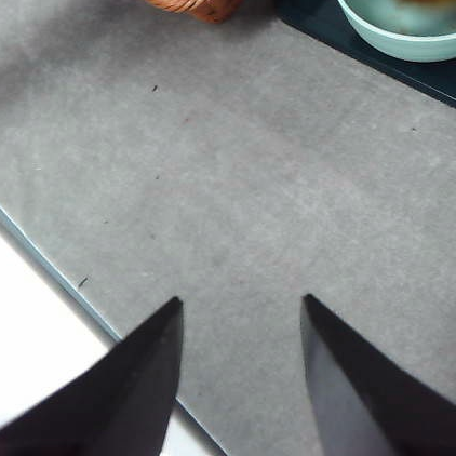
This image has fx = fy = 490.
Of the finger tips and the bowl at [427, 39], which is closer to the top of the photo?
the bowl at [427, 39]
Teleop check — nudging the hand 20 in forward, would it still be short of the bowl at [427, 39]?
no
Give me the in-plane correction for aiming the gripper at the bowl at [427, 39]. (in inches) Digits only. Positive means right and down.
+4.0, -2.2
